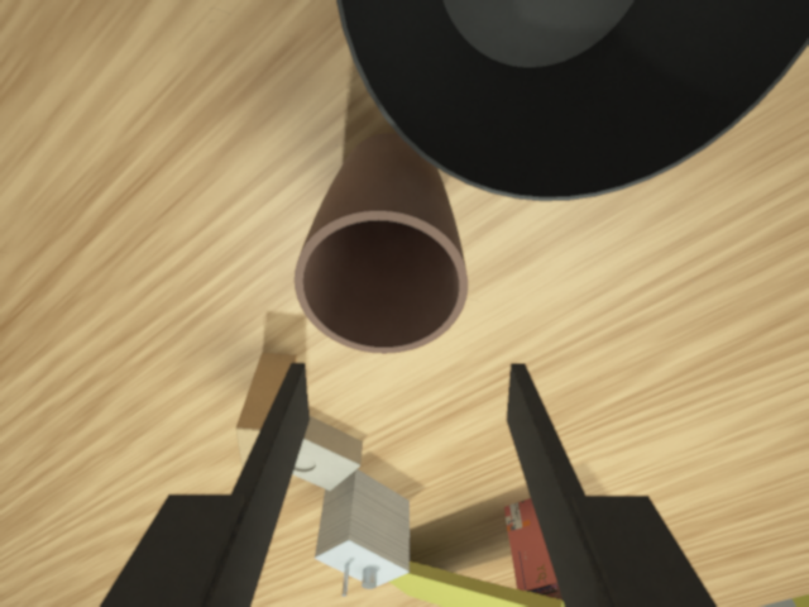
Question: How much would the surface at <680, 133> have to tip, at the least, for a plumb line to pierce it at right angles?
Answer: approximately 75 deg

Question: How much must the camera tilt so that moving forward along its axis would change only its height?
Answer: approximately 37 deg

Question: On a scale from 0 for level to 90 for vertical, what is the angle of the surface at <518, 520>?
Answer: approximately 90 deg

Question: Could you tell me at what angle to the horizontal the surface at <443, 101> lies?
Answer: approximately 63 deg

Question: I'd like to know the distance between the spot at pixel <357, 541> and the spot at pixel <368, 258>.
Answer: approximately 257 mm

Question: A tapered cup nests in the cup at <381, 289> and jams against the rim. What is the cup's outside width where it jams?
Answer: approximately 65 mm

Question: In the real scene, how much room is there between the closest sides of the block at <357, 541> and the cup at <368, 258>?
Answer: approximately 243 mm

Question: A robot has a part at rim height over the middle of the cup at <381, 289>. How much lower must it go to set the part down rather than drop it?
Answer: approximately 103 mm

